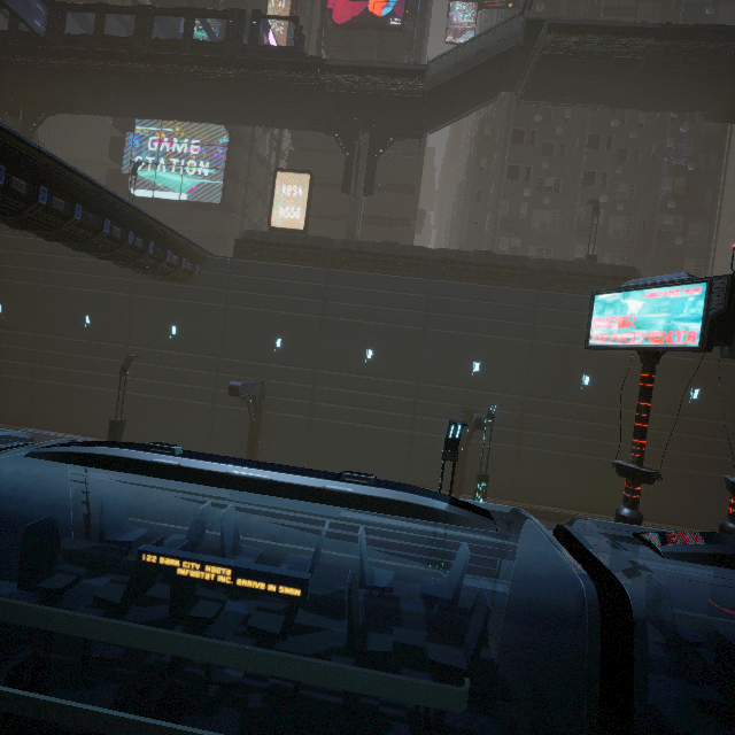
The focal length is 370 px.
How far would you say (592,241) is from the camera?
97.4 ft

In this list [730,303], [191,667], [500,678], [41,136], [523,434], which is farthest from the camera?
[41,136]

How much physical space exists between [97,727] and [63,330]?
2586 centimetres

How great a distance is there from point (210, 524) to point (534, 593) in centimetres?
1040

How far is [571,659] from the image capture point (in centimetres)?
395

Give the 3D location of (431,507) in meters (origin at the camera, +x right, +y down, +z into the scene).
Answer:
(0.80, 1.75, 4.62)

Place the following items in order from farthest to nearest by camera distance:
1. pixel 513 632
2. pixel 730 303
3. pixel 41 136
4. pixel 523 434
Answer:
1. pixel 41 136
2. pixel 523 434
3. pixel 730 303
4. pixel 513 632

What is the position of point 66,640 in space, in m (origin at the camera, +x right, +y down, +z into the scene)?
(-5.18, 4.69, 6.32)

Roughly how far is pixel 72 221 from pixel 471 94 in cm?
2437

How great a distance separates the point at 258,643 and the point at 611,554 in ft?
28.7

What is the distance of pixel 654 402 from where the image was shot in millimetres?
20219

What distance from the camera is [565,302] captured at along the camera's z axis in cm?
2041

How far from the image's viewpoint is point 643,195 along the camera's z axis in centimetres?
3045

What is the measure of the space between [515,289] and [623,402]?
28.2 feet

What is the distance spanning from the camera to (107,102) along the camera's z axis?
26781 mm

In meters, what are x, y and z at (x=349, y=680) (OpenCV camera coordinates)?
(-0.19, 3.28, 3.85)

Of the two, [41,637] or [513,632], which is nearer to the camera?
[513,632]

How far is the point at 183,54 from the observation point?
2252 centimetres

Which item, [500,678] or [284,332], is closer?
[500,678]

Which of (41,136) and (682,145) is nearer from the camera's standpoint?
(682,145)

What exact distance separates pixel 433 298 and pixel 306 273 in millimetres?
7583

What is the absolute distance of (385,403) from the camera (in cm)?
2127

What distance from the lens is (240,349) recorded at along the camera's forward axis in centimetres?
2222
